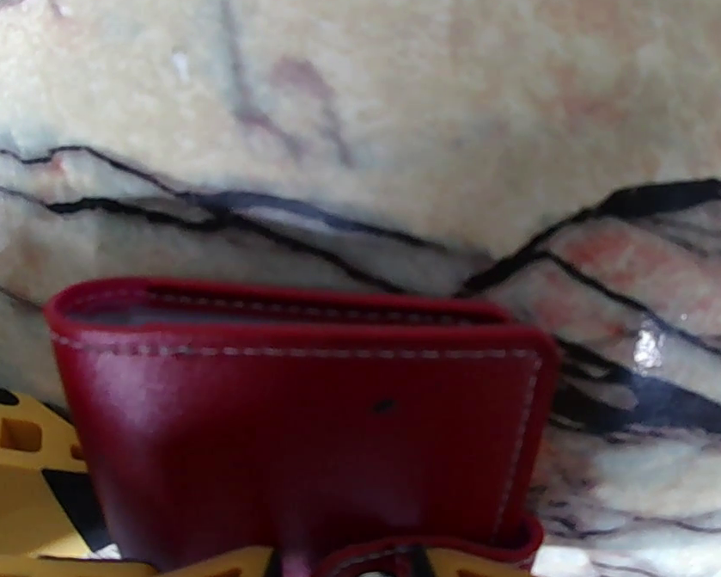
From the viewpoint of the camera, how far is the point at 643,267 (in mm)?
75

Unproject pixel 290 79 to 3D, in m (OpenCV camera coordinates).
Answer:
(-0.010, -0.029, 0.076)

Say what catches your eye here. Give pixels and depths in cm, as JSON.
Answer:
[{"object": "card holder", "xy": [305, 422], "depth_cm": 7.9}]

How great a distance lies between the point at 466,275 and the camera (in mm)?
82

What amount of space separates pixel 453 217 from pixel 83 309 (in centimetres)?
5.8

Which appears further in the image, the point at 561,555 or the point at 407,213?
the point at 561,555

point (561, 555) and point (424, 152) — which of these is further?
point (561, 555)

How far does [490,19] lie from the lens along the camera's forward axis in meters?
0.067

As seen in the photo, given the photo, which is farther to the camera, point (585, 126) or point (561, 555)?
point (561, 555)

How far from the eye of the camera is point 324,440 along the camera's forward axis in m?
0.080

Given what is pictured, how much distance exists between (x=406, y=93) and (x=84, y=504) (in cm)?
10.2

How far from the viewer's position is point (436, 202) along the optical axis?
0.079 m

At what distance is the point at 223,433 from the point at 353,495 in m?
0.022

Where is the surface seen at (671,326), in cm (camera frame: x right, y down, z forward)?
(4.7, 0.7, 7.8)

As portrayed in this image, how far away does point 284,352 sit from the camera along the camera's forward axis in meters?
0.075

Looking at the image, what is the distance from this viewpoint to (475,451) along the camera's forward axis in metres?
0.082

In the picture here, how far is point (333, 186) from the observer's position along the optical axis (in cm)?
8.1

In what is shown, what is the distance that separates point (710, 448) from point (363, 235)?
0.071 meters
